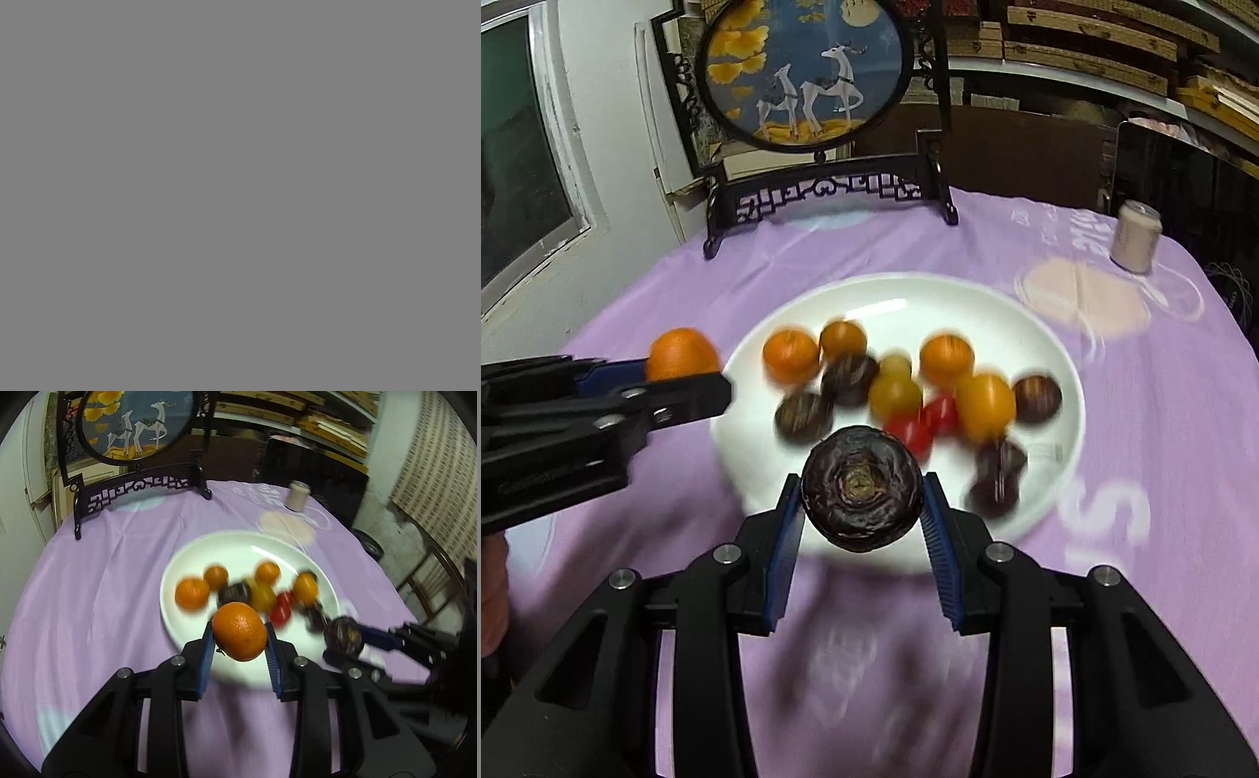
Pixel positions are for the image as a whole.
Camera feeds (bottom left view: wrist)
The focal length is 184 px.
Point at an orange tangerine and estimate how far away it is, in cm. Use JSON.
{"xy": [240, 631], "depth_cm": 9.6}
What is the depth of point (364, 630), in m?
0.13
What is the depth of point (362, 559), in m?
0.41
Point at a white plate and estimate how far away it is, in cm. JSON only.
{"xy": [239, 545], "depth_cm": 32.2}
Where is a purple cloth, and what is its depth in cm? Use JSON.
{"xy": [104, 599], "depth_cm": 21.5}
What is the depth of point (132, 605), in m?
0.22
